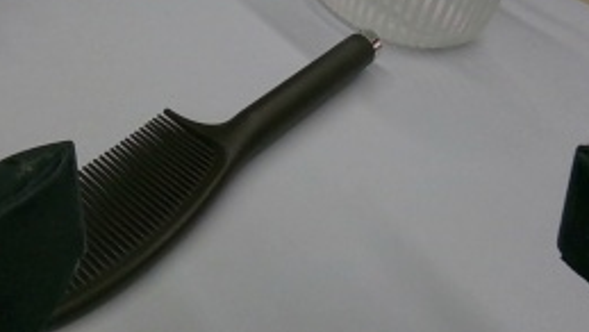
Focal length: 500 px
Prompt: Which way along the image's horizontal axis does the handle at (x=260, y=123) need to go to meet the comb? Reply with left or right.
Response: Left.

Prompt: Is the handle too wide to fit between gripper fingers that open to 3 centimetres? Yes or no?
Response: No.

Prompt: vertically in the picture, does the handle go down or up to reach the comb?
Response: Down.

